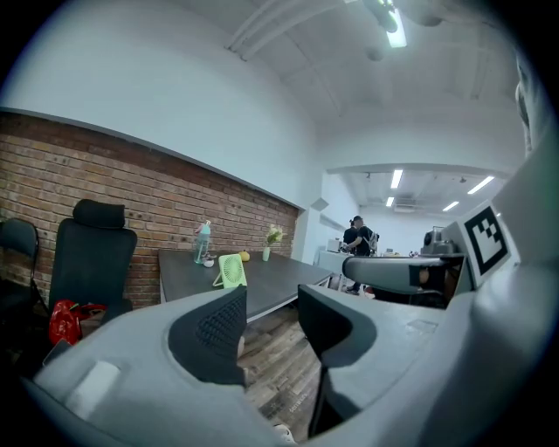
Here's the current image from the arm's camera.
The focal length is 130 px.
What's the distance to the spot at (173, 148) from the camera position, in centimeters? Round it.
67
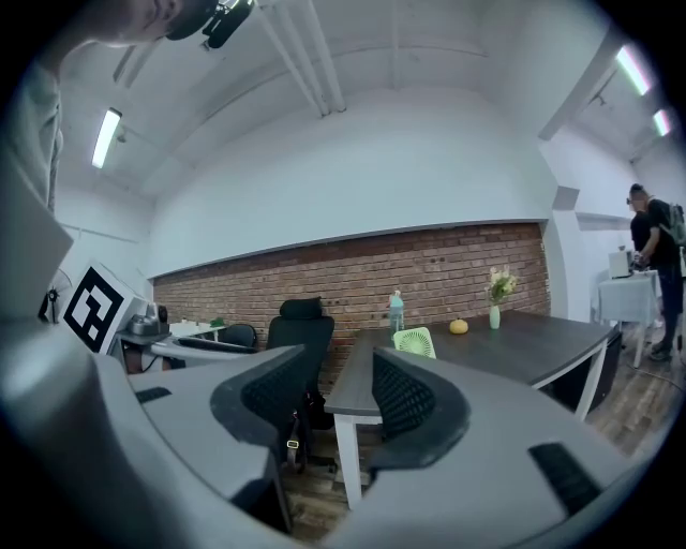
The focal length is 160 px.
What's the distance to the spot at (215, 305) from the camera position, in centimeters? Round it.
153
